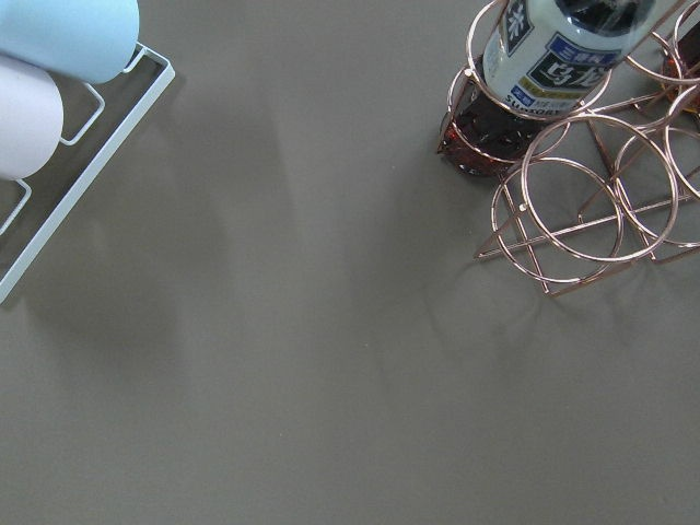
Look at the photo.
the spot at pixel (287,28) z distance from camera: 45.2 centimetres
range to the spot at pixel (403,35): 44.0 centimetres
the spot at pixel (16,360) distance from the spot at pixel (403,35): 41.5 centimetres
